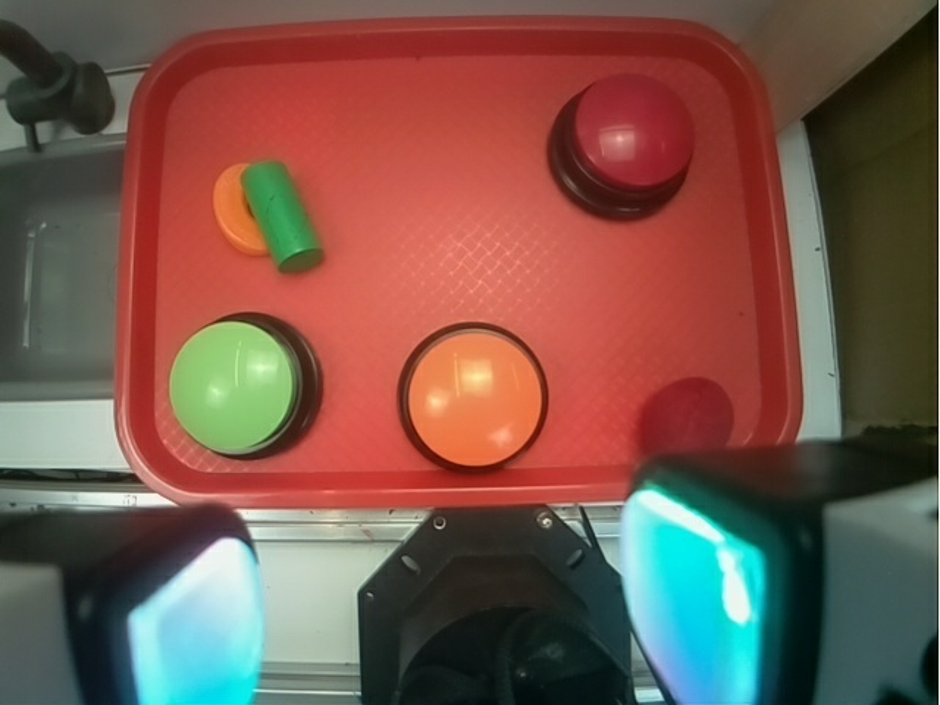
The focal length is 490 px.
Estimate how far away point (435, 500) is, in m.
0.268
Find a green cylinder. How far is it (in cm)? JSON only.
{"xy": [282, 213], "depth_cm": 27.1}
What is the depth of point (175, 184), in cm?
29.3
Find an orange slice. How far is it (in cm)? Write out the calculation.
Pixel: (232, 210)
Endpoints: (227, 170), (245, 253)
Span in pixels = sqrt((245 - 227)^2 + (253 - 170)^2) = 85 px
Actual span ≈ 5.2 cm
Depth = focal length * actual span / span in pixels = 490 * 5.2 / 85 = 30.0 cm
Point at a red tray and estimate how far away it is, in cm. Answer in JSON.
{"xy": [454, 44], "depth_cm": 29.5}
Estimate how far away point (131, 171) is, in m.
0.281
